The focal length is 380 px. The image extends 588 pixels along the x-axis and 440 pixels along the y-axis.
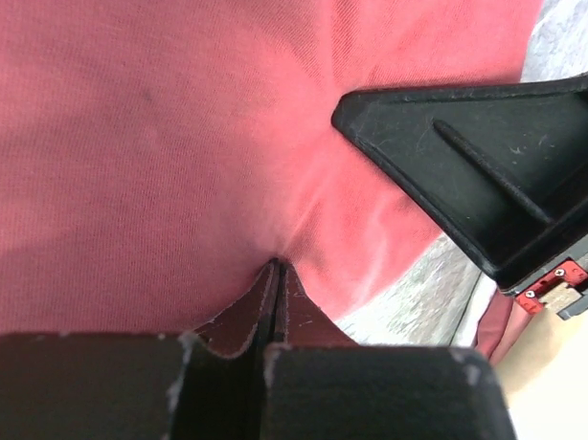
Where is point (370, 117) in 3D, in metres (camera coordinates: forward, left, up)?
(0.131, -0.027, 0.036)

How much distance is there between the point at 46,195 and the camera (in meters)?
0.094

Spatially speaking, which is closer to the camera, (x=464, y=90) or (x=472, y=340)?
(x=464, y=90)

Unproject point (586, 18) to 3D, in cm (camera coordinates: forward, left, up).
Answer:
(28.8, -22.5, 15.5)

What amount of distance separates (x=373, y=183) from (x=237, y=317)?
0.100m

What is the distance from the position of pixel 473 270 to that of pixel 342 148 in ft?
1.052

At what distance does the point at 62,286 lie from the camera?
0.351ft

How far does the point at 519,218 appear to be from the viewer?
4.70 inches

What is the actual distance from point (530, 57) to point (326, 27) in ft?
0.698

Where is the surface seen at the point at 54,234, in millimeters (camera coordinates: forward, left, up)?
(99, 64, -4)

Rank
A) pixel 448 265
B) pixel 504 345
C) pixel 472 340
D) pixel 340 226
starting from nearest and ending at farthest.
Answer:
pixel 340 226
pixel 448 265
pixel 504 345
pixel 472 340

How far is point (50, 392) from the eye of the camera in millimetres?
31

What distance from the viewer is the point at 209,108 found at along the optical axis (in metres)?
0.103

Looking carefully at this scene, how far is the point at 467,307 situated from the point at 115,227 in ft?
1.474

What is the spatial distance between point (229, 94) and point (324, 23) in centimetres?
3.6

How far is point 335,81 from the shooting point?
12.7 cm

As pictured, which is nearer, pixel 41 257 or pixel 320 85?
pixel 41 257

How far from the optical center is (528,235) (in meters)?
0.115

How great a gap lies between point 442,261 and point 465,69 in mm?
197

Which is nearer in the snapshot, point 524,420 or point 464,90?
point 464,90

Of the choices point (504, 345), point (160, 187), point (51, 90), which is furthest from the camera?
point (504, 345)

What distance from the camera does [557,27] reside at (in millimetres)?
259

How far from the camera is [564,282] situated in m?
0.107
